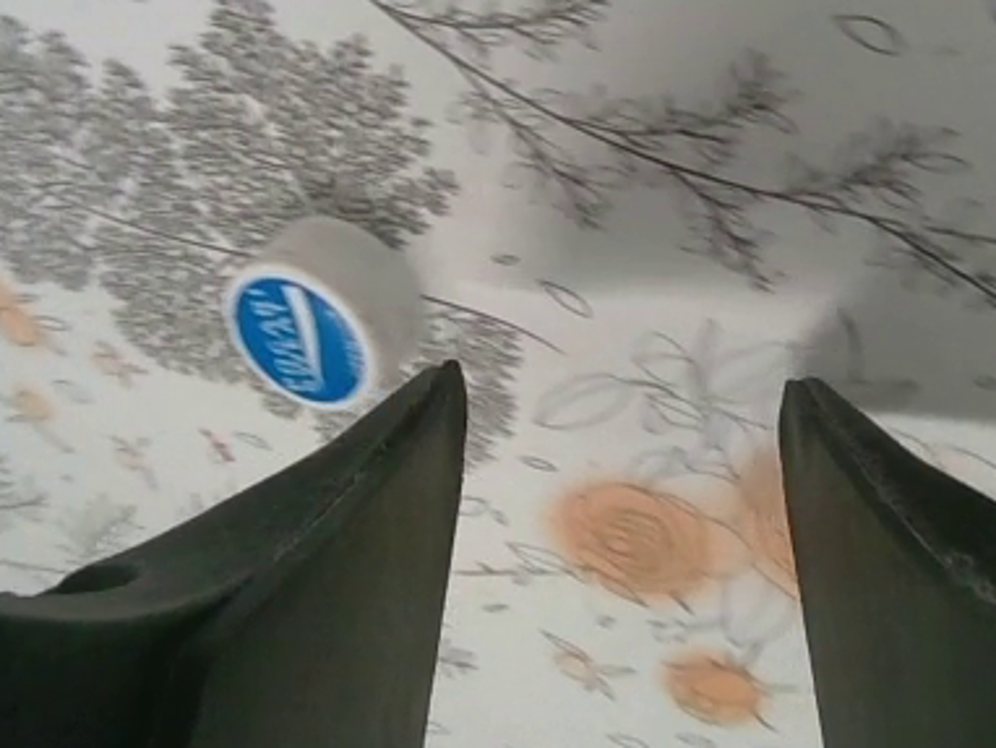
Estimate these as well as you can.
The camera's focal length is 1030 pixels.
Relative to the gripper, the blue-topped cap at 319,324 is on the left.
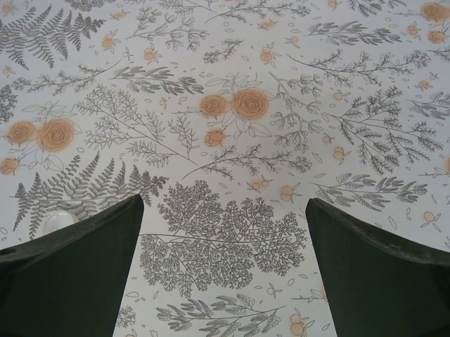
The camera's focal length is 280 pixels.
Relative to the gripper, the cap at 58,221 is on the left.
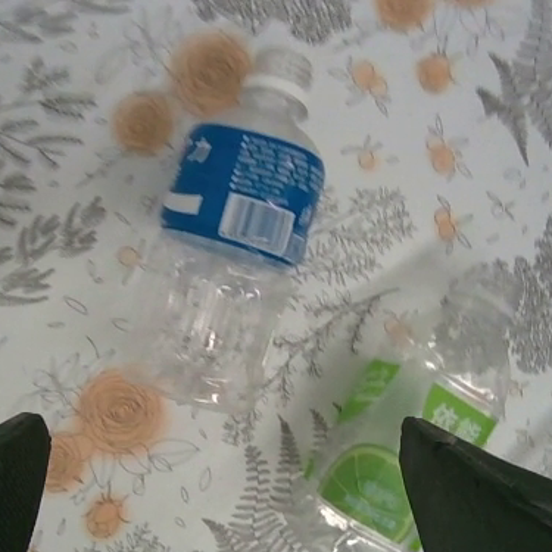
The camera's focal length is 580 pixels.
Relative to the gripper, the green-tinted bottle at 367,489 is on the right.
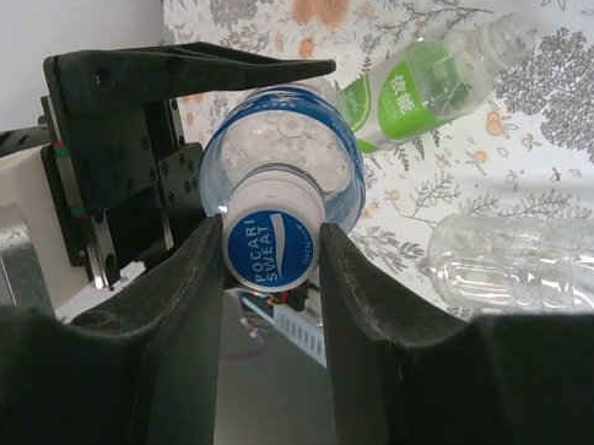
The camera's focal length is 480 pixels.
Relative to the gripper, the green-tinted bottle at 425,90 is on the right.
